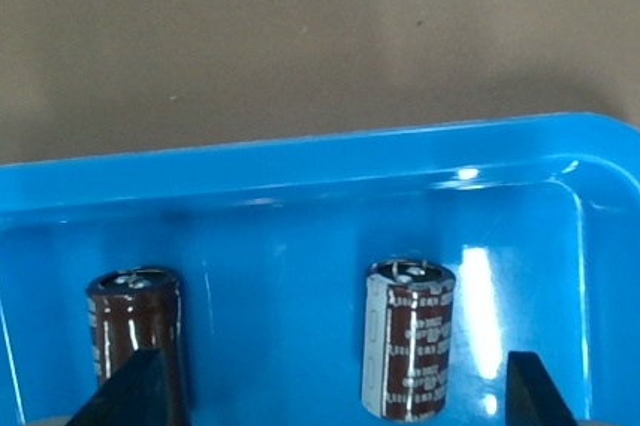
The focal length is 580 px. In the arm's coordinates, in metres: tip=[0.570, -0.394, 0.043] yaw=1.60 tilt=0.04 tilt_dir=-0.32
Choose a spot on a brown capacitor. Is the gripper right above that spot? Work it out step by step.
Brown capacitor: at (133, 302)
Spot straight below the gripper: (346, 316)
Gap right in the image: about -0.067 m
Gap up in the image: about 0.016 m
Image right, in the arm's axes = (cos(yaw), sin(yaw)) = (cos(1.60), sin(1.60)) = (-0.029, 1.000)
Image up, in the arm's axes = (-sin(yaw), cos(yaw)) = (-1.000, -0.029)
Move = gap right * image right + gap up * image up = -0.067 * (-0.029, 1.000) + 0.016 * (-1.000, -0.029) = (-0.014, -0.067) m
New position = tip + move = (0.570, -0.394) + (-0.014, -0.067) = (0.556, -0.461) m
Length of the move = sqrt((-0.014)^2 + (-0.067)^2) = 0.068 m
Lined up (within 0.02 m)? 0.068 >= 0.02, so no
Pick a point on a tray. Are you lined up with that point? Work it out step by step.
Tray: at (558, 213)
Spot straight below the gripper: (346, 316)
Gap right in the image: about 0.076 m
Gap up in the image: about 0.038 m
Image right, in the arm's axes = (cos(yaw), sin(yaw)) = (cos(1.60), sin(1.60)) = (-0.029, 1.000)
Image up, in the arm's axes = (-sin(yaw), cos(yaw)) = (-1.000, -0.029)
Move = gap right * image right + gap up * image up = 0.076 * (-0.029, 1.000) + 0.038 * (-1.000, -0.029) = (-0.040, 0.075) m
New position = tip + move = (0.570, -0.394) + (-0.040, 0.075) = (0.530, -0.319) m
Length of the move = sqrt((-0.040)^2 + 0.075^2) = 0.085 m
Lined up (within 0.02 m)? 0.085 >= 0.02, so no
